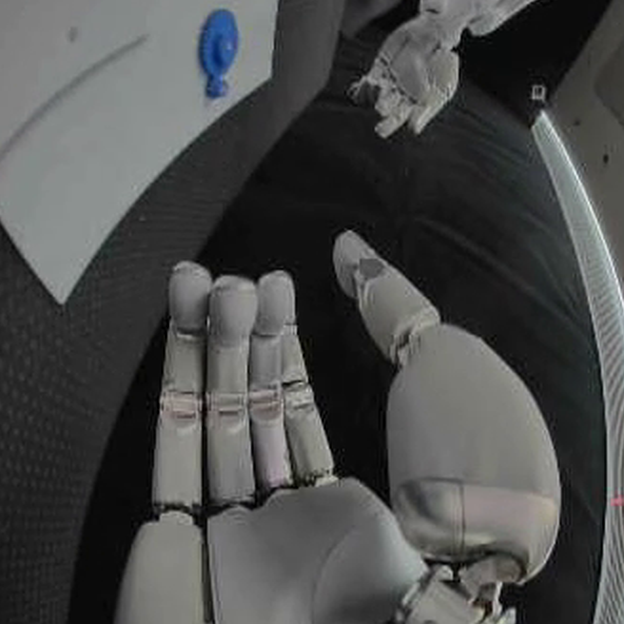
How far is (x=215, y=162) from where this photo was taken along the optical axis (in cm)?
30.6

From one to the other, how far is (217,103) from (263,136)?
0.16 metres

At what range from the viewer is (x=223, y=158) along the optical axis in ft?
1.05

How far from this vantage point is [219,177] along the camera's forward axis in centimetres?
32.9

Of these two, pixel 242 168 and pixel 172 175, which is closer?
pixel 172 175

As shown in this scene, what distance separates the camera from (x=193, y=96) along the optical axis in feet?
0.69

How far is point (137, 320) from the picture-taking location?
259 mm

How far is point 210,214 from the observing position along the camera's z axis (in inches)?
13.37

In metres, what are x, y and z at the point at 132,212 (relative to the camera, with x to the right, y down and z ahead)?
(-0.168, -0.076, 0.201)

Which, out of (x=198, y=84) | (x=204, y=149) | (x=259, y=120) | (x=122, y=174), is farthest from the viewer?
(x=259, y=120)

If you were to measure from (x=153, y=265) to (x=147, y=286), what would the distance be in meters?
0.02

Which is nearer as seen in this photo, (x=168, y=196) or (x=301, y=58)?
(x=168, y=196)

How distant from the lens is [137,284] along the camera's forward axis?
24.4 cm

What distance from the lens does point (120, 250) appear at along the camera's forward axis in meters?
0.20

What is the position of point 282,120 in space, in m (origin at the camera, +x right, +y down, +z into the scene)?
(-0.061, -0.293, 0.442)

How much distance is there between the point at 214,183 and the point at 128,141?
163 mm

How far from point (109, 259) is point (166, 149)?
0.323 feet
